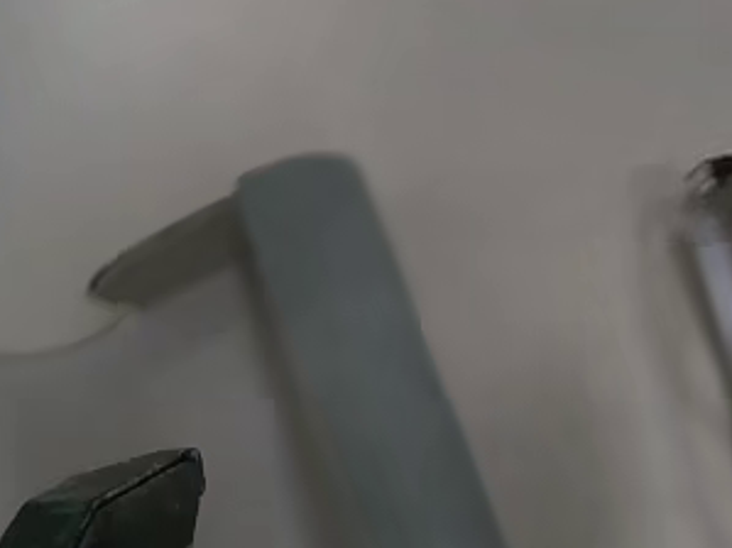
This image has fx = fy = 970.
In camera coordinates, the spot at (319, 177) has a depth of 6 inches.
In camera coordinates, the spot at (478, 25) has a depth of 7 inches.
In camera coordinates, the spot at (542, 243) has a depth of 6 inches.
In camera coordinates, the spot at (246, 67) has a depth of 7 inches.
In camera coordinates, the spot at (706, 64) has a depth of 6 inches.
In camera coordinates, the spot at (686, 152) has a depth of 6 inches.
